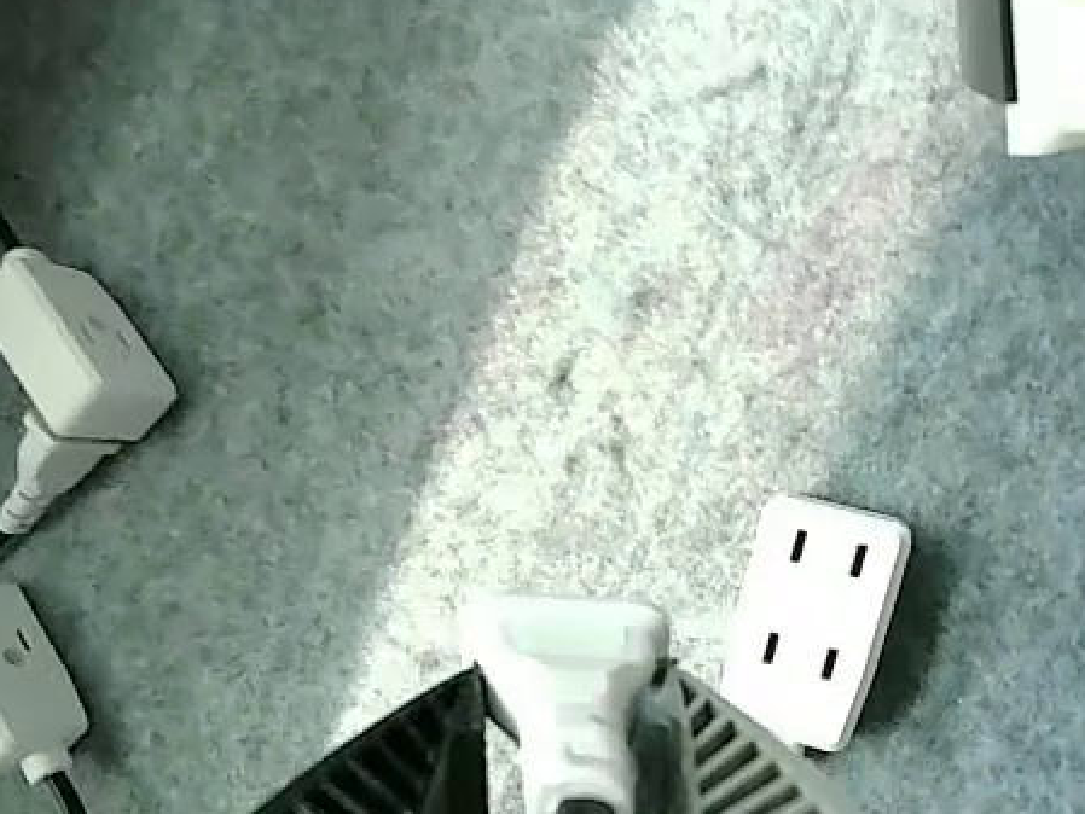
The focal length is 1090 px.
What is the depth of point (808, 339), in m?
0.239
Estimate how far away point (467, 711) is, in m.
0.122
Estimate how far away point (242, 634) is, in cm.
28.1
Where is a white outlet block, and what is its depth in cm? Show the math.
Location: (820, 619)
Opposite edges: (737, 600), (883, 643)
Size in pixels = √((883 − 737)² + (643 − 600)²) = 152 px
Actual size ≈ 3.0 cm
Depth = focal length × actual size ÷ size in pixels = 1090 × 3.0 ÷ 152 = 21.5 cm
